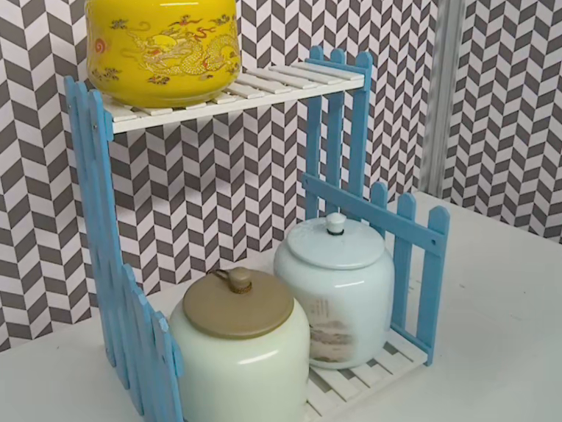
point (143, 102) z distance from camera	0.38 m
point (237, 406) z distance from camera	0.42 m
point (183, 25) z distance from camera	0.36 m
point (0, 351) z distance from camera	0.56 m
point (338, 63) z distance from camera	0.56 m
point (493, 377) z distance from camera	0.57 m
